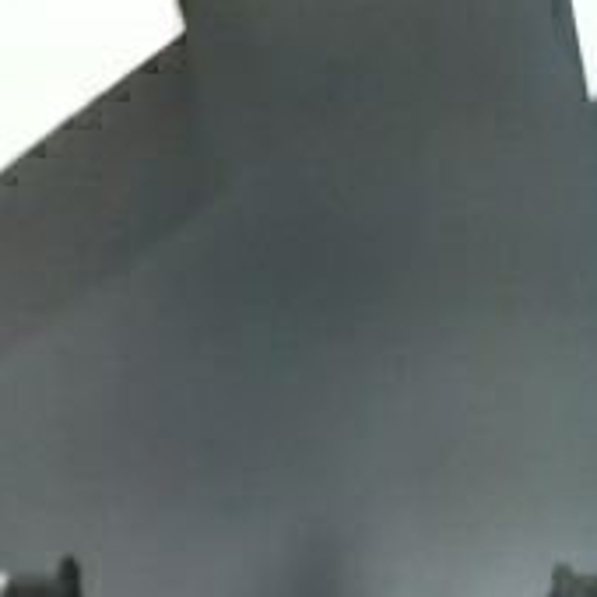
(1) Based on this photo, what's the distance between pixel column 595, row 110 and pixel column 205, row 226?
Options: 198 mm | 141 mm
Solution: 141 mm
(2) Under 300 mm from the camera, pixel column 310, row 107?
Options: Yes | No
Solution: Yes
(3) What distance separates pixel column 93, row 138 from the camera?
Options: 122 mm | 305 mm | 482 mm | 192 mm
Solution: 192 mm
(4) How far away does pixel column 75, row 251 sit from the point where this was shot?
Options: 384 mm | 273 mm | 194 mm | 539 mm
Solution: 194 mm
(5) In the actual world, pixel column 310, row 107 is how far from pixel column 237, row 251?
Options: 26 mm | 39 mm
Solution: 39 mm
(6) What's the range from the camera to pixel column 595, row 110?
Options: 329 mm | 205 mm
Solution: 205 mm
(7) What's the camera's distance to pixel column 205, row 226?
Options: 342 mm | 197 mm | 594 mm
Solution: 197 mm
